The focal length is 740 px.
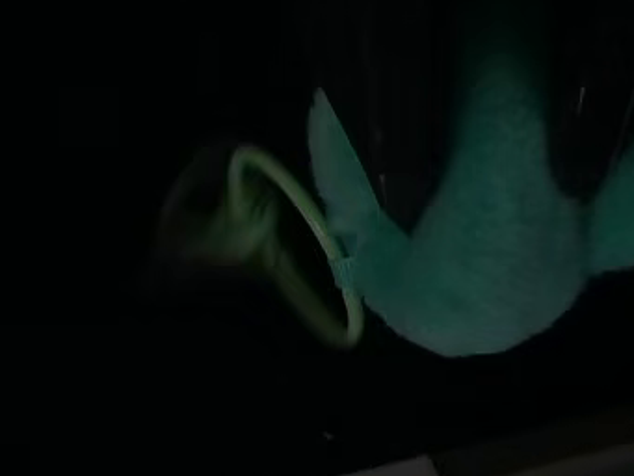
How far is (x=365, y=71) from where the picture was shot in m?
0.08

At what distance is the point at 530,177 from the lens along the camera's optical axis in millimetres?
82

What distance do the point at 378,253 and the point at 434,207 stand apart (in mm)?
19

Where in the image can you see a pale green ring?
[287, 242]

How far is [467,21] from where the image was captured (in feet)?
0.25

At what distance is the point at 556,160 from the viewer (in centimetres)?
8.1

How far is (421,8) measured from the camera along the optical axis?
71 mm

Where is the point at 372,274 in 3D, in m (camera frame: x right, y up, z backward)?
(0.009, -0.006, -0.113)

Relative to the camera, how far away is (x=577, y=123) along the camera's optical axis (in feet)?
0.25

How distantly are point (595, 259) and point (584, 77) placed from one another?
34mm

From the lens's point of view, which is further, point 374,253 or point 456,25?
point 374,253

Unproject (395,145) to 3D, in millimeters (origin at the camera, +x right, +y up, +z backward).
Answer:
(9, 10, -83)

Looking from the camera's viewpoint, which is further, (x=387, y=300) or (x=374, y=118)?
(x=387, y=300)

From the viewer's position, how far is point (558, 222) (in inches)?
3.42

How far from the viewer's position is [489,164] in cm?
8.2
